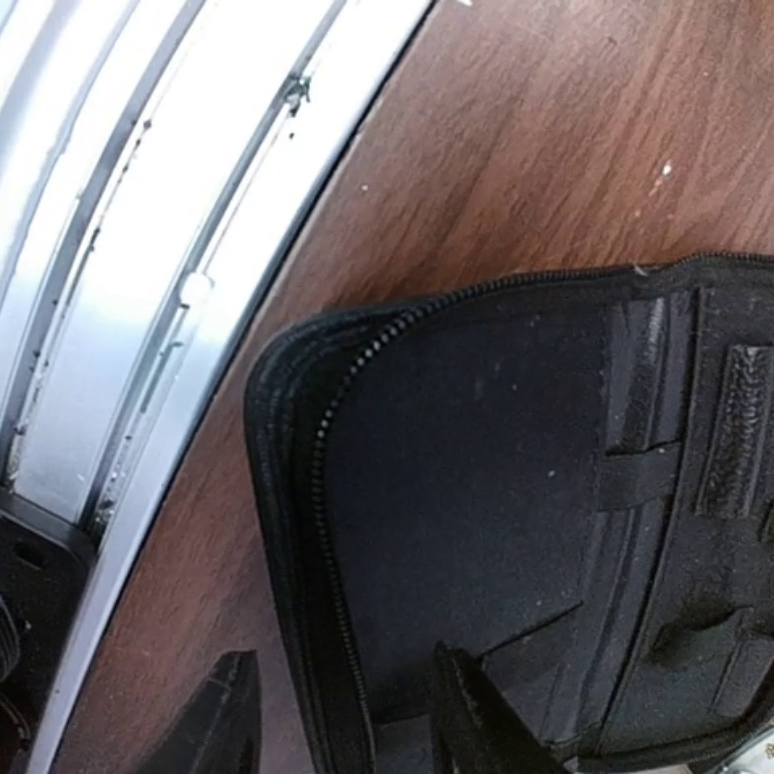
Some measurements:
How far to go forward till I'm level with the black case at (571,476) (cm)?
Answer: approx. 4.8 centimetres
To get my fingers lined up with the black case at (571,476), which way and how far do I move sideways (cm)?
Answer: 5.8 centimetres right
